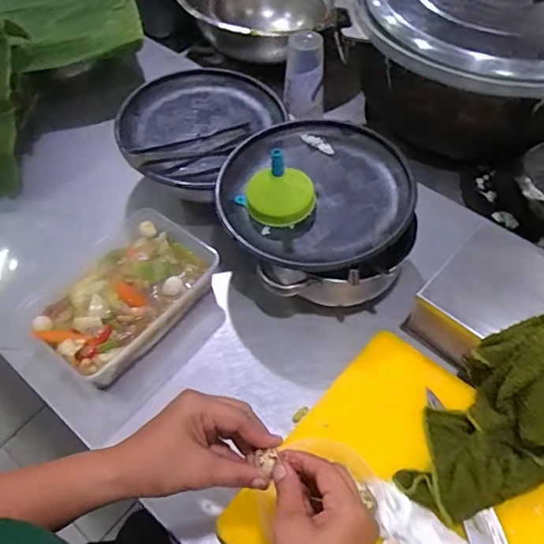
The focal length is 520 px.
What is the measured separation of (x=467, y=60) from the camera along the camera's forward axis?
2.724ft

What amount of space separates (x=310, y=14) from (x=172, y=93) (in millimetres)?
594

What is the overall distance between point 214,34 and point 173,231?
62.8 centimetres

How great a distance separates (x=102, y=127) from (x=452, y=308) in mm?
660

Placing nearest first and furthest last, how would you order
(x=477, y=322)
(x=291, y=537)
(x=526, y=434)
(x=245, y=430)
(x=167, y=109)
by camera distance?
(x=291, y=537)
(x=245, y=430)
(x=526, y=434)
(x=477, y=322)
(x=167, y=109)

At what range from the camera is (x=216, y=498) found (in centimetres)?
55.9

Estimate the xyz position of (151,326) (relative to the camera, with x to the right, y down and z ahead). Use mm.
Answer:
(-143, 64, 618)

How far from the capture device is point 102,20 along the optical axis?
944 millimetres

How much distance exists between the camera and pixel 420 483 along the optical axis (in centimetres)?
52.4

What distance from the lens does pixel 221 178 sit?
716 mm

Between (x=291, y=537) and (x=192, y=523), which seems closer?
(x=291, y=537)

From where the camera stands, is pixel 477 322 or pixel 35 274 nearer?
pixel 477 322

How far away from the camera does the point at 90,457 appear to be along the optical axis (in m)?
0.390

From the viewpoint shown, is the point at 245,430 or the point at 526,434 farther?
the point at 526,434

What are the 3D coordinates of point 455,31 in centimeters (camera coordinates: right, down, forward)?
(31.0, -40.6, 88.0)

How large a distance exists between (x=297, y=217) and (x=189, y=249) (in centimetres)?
15.7

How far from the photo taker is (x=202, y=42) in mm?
1183

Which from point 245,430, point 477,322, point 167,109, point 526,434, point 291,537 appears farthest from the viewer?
point 167,109

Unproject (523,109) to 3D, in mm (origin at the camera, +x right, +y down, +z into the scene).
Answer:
(386, -249, 799)

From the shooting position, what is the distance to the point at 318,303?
2.215ft

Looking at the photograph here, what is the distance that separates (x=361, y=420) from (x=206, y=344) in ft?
0.710

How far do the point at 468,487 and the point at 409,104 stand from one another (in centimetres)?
80.7

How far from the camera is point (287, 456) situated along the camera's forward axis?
412 mm
